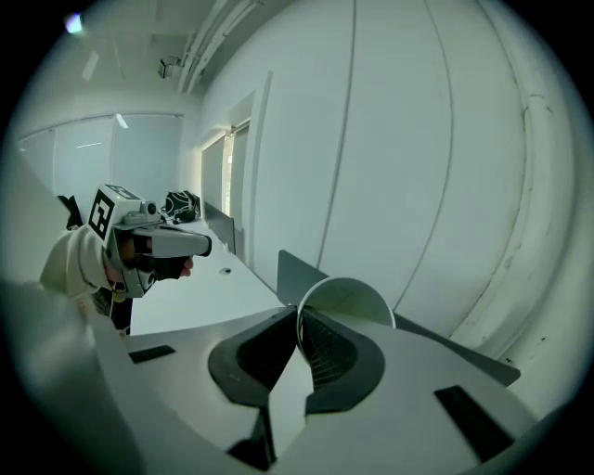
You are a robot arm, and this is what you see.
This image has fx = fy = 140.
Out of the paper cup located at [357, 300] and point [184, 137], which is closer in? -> The nearer one is the paper cup located at [357, 300].
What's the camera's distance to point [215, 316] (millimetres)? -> The camera is 443 millimetres from point [215, 316].
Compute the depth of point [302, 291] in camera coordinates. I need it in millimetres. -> Approximately 437 millimetres.
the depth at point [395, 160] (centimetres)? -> Somewhere near 30 centimetres.
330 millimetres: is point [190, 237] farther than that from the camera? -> no
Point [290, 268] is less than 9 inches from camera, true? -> no
